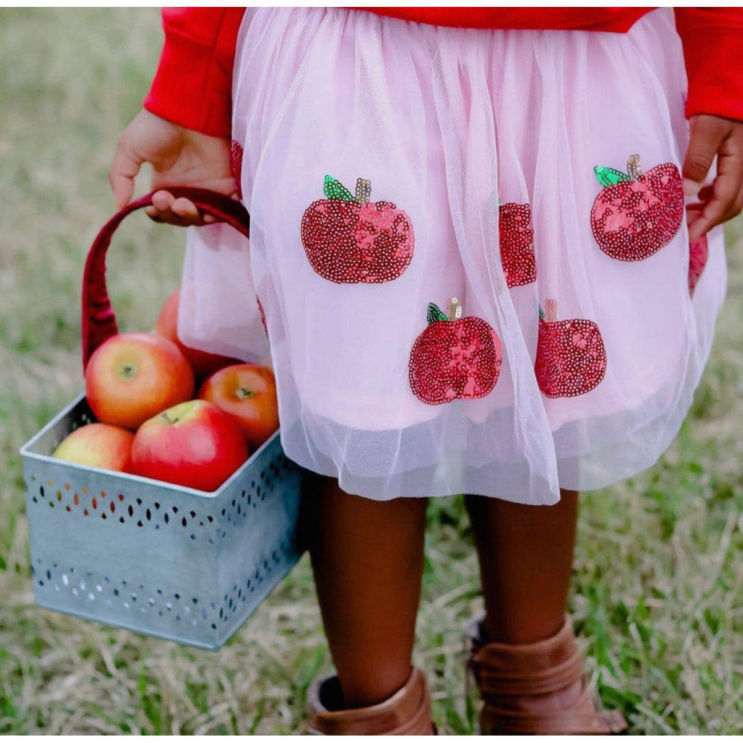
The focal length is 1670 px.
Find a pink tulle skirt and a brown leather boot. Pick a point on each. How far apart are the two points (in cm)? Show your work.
Pink tulle skirt: at (462, 249), depth ≈ 100.3 cm
Brown leather boot: at (536, 686), depth ≈ 120.2 cm
Offset across the image ≈ 30.7 cm
Depth offset = 120.2 - 100.3 = 19.9 cm
Distance = √(offset across the image² + depth offset²) = √(30.7² + 19.9²) = 36.6 cm
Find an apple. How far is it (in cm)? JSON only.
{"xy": [189, 446], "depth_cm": 107.6}
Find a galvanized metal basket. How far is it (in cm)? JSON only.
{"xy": [155, 519], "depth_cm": 106.2}
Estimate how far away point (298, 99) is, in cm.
99.9
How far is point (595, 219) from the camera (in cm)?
101.9
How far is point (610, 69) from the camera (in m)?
1.011
